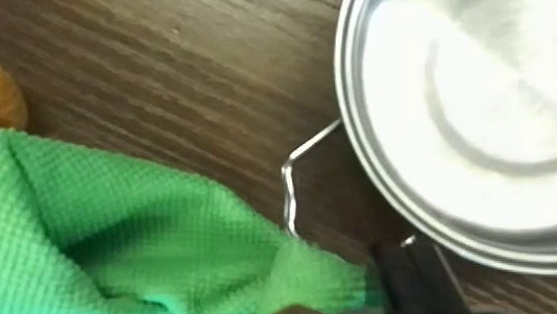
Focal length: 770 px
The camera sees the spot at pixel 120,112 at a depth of 22.3 cm.
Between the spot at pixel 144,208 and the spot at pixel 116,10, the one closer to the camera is the spot at pixel 144,208.
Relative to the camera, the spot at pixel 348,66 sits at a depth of 17.7 cm.
